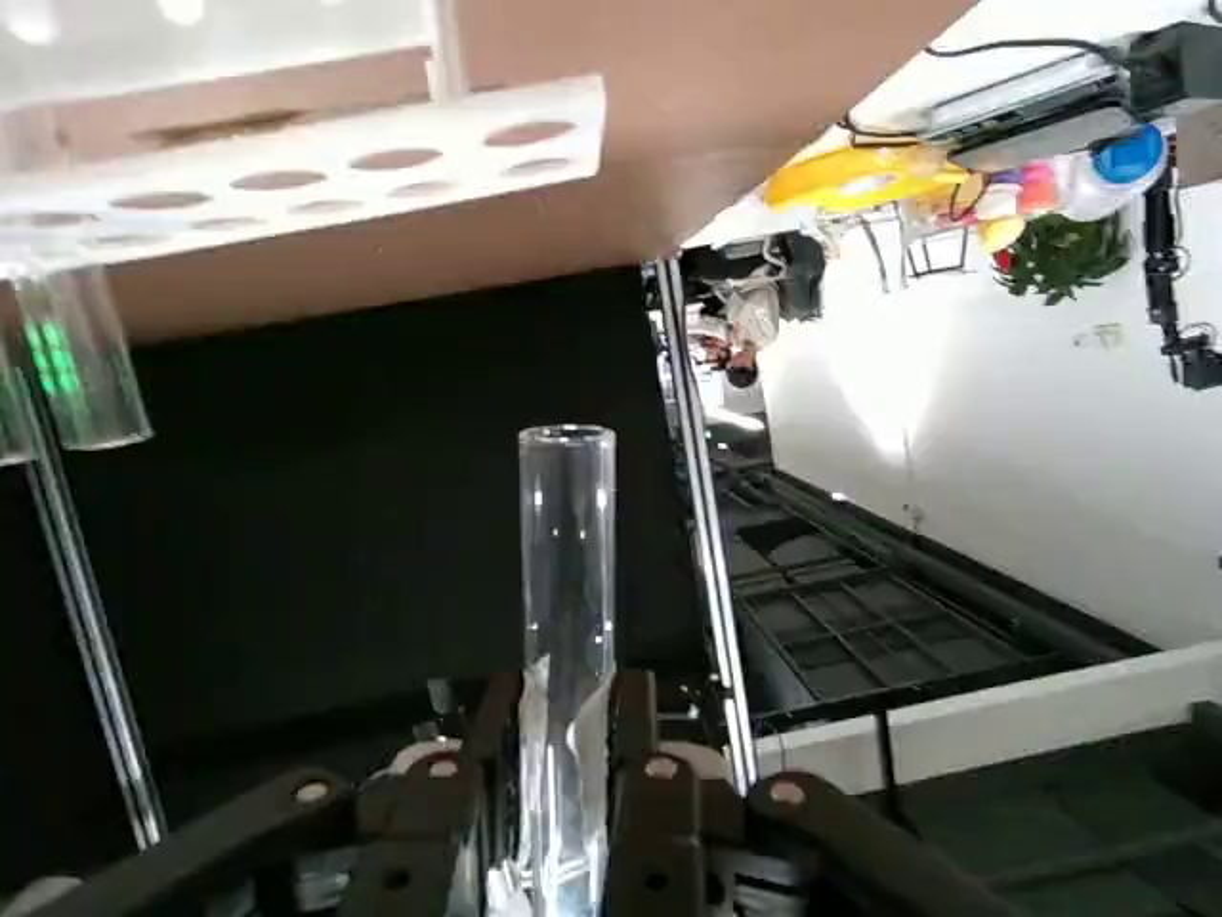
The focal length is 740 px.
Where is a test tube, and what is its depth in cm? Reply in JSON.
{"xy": [566, 463], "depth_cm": 13.3}
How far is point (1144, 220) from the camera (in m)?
1.082
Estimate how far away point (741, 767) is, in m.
1.469
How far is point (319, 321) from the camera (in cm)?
134.3
